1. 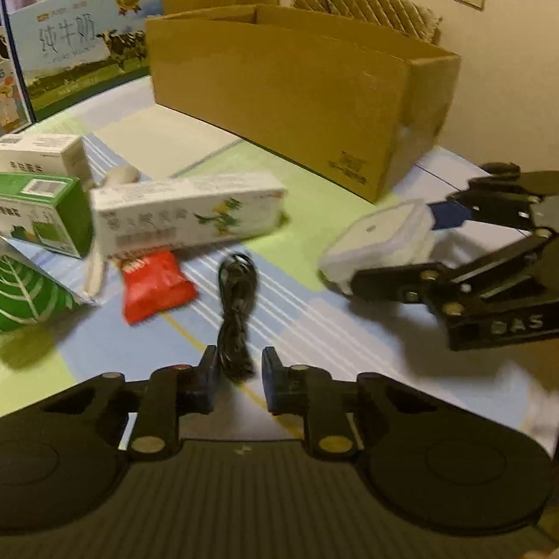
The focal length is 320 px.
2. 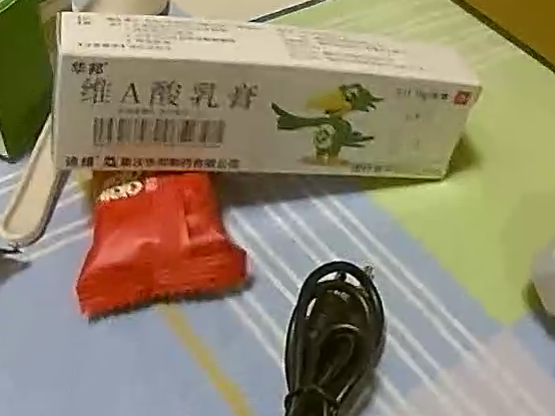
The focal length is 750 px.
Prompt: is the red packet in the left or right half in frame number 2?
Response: left

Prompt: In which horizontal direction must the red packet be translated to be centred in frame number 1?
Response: right

